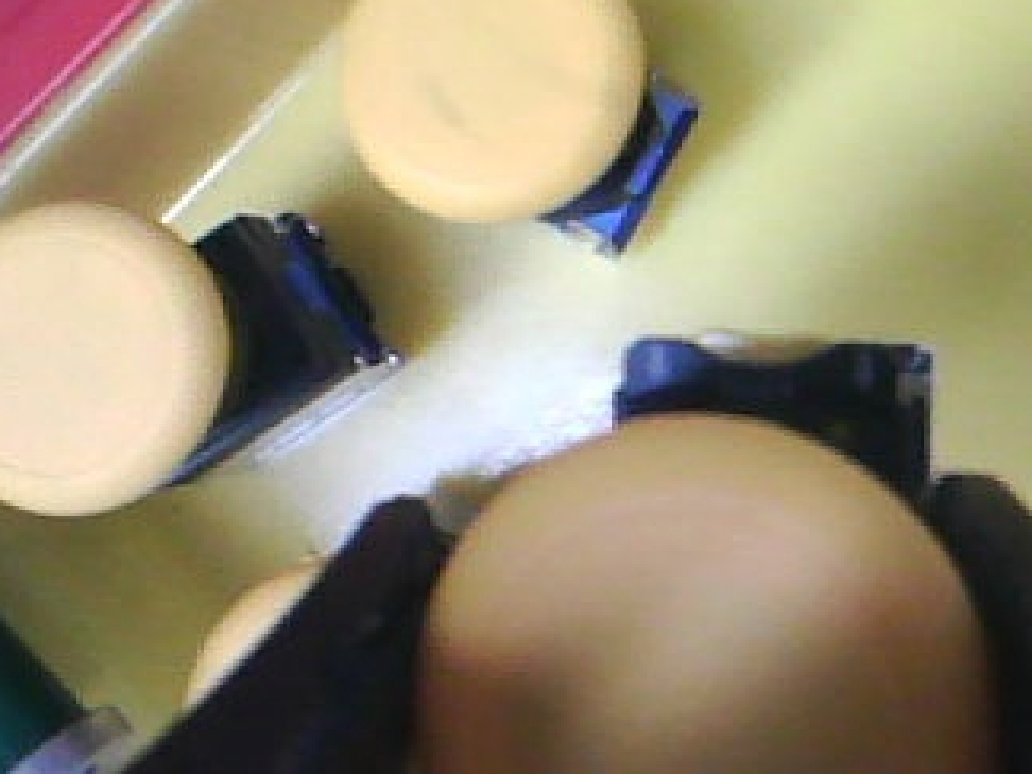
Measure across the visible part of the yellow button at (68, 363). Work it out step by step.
Actual size ≈ 3.7 cm
Opposite edges: (21, 508), (119, 212)
Apparent size = √((119 - 21)² + (508 - 212)²) = 312 px
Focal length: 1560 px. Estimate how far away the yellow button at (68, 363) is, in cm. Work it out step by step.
Depth = focal length × actual size / apparent size = 1560 × 3.7 / 312 = 18.5 cm
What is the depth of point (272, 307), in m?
0.227
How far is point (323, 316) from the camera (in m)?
0.235
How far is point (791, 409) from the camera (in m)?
0.109
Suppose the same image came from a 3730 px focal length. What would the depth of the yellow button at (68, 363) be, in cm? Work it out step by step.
Depth = focal length × actual size / apparent size = 3730 × 3.7 / 312 = 44.2 cm
